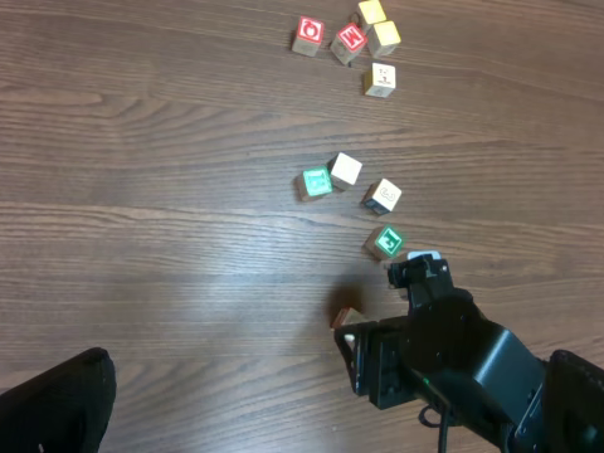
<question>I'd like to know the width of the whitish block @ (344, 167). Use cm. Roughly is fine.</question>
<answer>4 centimetres.</answer>
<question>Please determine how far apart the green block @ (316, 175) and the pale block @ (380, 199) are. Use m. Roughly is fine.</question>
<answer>0.08 metres.</answer>
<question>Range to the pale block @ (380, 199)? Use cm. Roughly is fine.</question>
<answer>48 centimetres.</answer>
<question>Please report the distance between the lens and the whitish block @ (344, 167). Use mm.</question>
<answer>474 millimetres.</answer>
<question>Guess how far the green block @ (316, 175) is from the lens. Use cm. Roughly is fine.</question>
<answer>46 centimetres.</answer>
